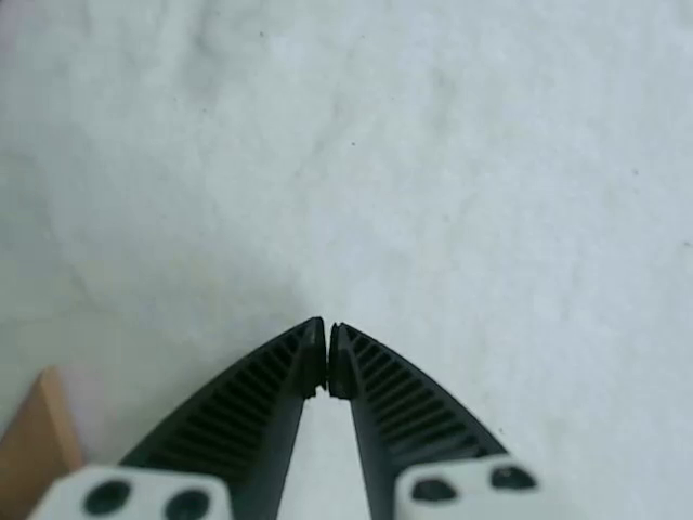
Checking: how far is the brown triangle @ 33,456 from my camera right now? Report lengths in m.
0.109 meters
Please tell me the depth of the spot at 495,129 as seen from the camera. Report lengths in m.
0.143 meters
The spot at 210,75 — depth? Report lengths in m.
0.127 meters
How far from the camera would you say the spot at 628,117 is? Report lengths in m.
0.153 meters
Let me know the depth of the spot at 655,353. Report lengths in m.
0.149 meters
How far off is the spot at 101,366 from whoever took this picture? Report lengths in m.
0.118 meters
